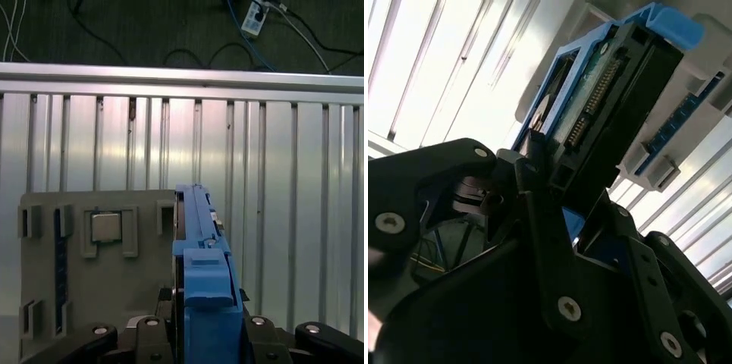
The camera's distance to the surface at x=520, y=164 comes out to 4.5 inches.
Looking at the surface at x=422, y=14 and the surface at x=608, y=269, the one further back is the surface at x=422, y=14.
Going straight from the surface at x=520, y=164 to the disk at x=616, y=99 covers 1.7 inches.
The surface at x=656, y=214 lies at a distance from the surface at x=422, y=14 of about 15.0 inches.
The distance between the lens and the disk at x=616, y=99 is 4.3 inches.
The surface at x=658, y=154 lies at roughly 13.6 inches from the camera.
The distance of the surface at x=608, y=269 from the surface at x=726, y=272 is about 19.2 inches.
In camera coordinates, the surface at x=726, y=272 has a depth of 19.2 inches.
